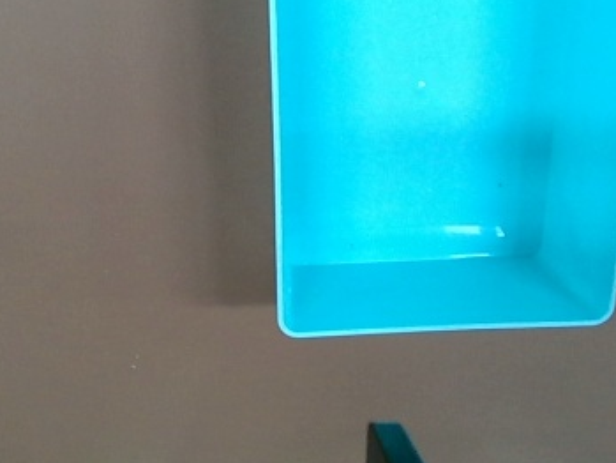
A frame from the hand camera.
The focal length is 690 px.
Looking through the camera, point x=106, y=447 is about 0.647 m away.
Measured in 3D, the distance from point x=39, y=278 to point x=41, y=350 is 0.073 m.
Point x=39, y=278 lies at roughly 0.575 m from the camera.
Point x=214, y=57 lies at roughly 0.524 m from the camera.
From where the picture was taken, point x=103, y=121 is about 0.532 m away.
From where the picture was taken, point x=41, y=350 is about 0.601 m away.
